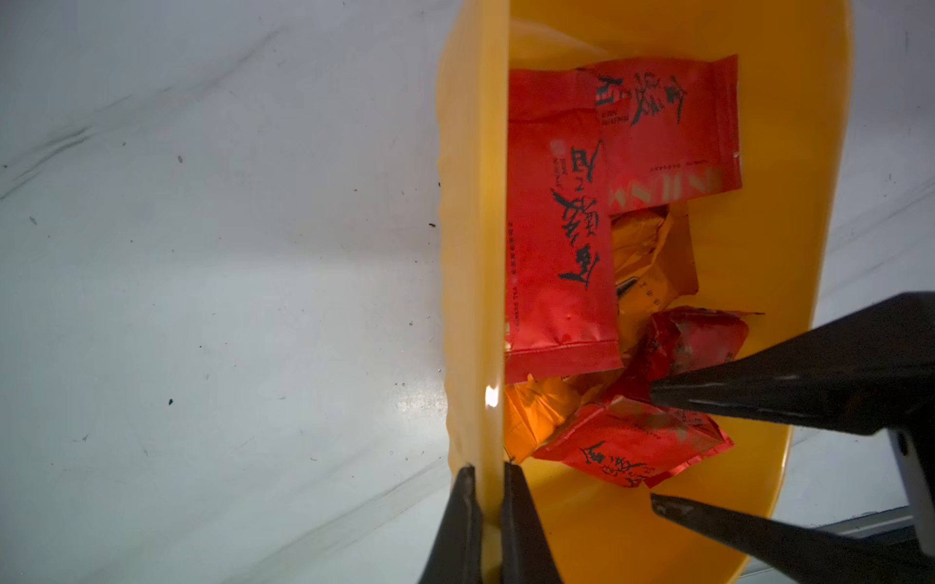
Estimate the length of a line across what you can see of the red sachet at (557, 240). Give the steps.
Actual size ≈ 12.1 cm
Edges: (551, 72), (563, 375)
Apparent size = √((563 − 551)² + (375 − 72)²) = 303 px
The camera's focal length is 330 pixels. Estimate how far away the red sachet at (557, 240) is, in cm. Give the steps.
Depth = focal length × actual size ÷ apparent size = 330 × 12.1 ÷ 303 = 13.2 cm
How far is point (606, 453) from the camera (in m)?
0.16
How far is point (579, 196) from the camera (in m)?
0.13
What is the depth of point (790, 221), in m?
0.16
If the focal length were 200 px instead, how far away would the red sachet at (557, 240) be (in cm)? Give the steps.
Depth = focal length × actual size ÷ apparent size = 200 × 12.1 ÷ 303 = 8.0 cm
